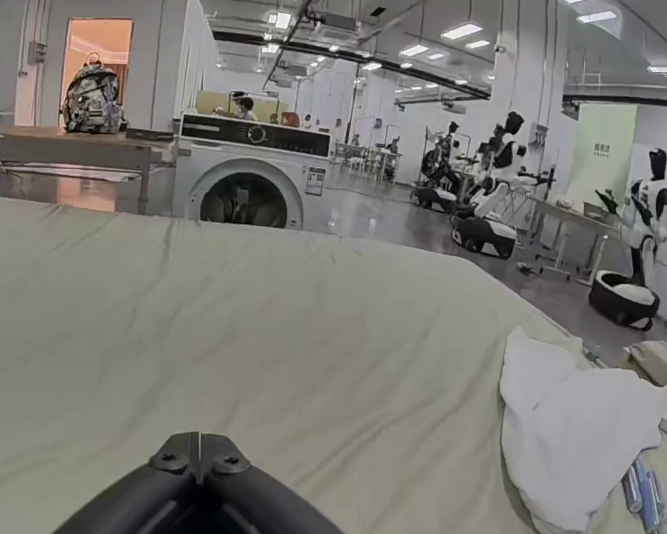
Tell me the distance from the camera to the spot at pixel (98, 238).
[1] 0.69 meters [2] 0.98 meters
1

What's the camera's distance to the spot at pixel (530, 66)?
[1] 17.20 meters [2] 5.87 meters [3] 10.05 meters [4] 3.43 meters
2

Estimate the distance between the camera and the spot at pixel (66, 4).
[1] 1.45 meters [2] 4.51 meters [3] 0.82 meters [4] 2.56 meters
2

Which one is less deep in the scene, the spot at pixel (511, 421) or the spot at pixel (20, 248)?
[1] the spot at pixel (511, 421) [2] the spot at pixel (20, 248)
1

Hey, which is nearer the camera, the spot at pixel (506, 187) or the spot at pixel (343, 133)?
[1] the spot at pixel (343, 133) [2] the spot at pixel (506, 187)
2

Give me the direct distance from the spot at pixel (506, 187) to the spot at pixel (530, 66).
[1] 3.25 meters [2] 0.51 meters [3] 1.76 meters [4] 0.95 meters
1

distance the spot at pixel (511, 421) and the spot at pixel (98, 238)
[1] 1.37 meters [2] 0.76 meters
2

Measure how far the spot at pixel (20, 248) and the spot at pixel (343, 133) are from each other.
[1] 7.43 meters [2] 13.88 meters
1

